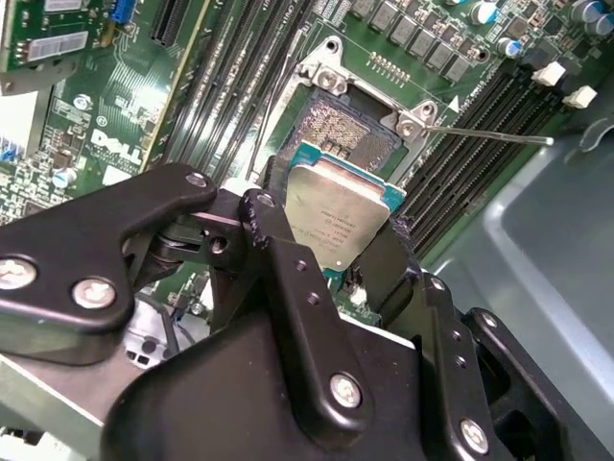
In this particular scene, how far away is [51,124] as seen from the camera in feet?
0.629

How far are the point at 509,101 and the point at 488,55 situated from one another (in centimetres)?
2.4

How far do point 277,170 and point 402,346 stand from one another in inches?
2.83

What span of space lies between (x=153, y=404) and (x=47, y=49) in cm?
13.0

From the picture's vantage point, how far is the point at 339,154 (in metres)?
0.197

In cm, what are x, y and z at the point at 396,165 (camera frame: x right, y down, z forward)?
(4.8, -3.3, 20.1)

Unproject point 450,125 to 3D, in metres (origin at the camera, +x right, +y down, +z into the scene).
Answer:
(0.073, -0.052, 0.190)

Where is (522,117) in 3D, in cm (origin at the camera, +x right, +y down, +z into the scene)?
(10.6, -5.4, 18.5)

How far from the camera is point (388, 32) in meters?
0.168

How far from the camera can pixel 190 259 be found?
10.2cm

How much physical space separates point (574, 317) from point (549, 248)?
37mm

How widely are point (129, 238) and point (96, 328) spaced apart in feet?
0.081

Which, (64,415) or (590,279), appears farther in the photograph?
(590,279)

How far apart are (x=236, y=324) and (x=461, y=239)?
18.2cm

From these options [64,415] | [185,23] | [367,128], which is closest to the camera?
[64,415]

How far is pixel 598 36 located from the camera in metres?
0.169

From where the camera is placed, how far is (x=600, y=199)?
161mm

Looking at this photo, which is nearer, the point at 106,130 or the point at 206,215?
the point at 206,215

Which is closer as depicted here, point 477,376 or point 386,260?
point 477,376

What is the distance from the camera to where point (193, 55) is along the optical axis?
154 mm

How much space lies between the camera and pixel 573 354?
0.139 metres

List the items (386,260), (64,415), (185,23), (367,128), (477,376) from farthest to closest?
(367,128)
(185,23)
(386,260)
(477,376)
(64,415)

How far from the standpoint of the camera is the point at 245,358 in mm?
66
